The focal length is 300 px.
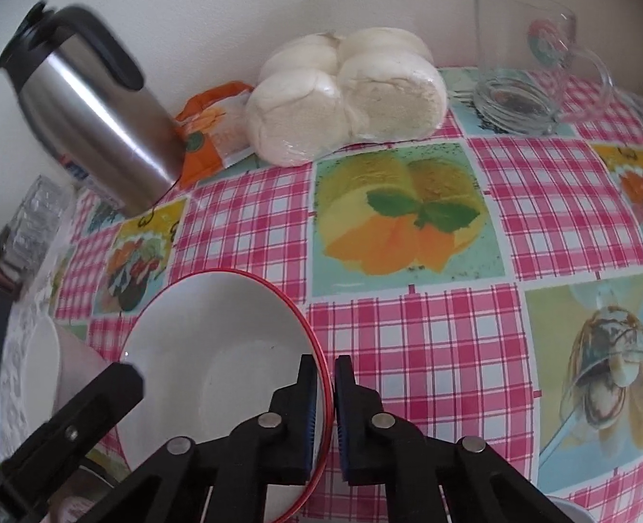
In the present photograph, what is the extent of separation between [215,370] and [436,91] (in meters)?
0.222

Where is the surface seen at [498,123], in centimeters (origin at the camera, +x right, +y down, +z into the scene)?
(14.5, -11.7, 19.2)

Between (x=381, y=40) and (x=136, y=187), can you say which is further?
(x=136, y=187)

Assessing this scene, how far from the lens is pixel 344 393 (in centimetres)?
8.9

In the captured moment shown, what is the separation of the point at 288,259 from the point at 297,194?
53 mm

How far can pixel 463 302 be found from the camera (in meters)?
0.143

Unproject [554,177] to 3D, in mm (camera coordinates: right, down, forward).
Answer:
(167, -65, 156)

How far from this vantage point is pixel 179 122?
0.272 m

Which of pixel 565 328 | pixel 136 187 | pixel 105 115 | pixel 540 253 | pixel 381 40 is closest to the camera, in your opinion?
pixel 565 328

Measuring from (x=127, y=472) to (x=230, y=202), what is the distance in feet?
0.798

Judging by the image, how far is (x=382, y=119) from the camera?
18.7 centimetres

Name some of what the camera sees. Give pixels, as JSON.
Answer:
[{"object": "glass mug", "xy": [530, 68]}]

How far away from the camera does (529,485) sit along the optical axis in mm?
41

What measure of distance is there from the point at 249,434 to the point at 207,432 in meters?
0.100

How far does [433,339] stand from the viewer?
0.460 ft

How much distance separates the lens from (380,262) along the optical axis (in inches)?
6.61

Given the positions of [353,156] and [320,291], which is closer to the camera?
[320,291]

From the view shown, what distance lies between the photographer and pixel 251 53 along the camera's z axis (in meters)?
0.284
